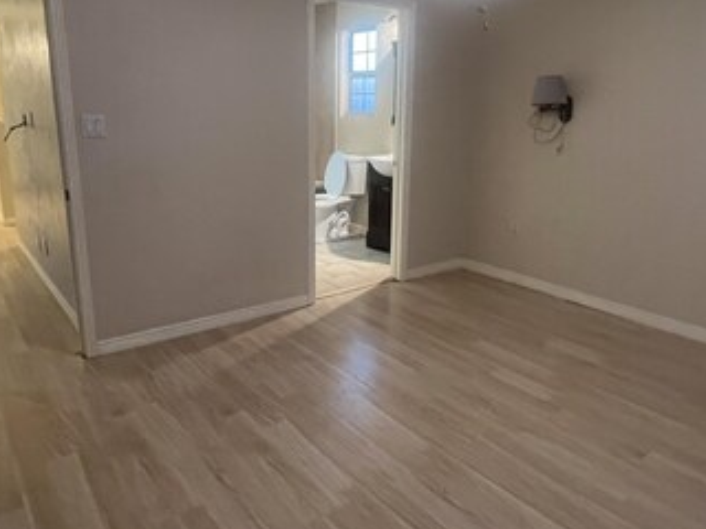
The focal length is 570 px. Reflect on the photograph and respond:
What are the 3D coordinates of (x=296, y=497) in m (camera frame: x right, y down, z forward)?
(-0.20, 0.81, 2.02)

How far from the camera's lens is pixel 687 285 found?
340 cm

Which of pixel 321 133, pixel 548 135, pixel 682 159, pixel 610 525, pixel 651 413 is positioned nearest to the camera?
pixel 610 525

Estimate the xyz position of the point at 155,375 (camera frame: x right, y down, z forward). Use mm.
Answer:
(-991, 552, 2881)

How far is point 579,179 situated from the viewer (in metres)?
3.86

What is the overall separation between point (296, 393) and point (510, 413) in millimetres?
988

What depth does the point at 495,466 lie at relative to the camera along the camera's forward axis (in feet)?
7.20

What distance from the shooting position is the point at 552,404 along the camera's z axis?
2.64 m

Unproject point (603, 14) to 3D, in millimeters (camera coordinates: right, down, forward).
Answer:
(1599, -1606, 3542)

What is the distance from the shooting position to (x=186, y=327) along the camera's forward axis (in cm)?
338

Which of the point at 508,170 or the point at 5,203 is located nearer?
the point at 508,170

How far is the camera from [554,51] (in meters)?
3.85

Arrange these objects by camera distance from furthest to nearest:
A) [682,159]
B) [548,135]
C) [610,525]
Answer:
1. [548,135]
2. [682,159]
3. [610,525]

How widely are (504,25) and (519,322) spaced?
2.23m

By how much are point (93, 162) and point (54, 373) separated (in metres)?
1.09

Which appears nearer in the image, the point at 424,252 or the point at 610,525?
the point at 610,525

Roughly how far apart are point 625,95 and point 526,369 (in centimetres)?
188

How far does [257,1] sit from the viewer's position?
10.4 ft

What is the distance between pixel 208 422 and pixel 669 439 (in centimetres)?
195

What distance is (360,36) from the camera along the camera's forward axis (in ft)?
21.5

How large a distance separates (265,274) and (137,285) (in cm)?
80

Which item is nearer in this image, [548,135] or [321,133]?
[548,135]

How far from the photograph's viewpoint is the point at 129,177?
2996 mm
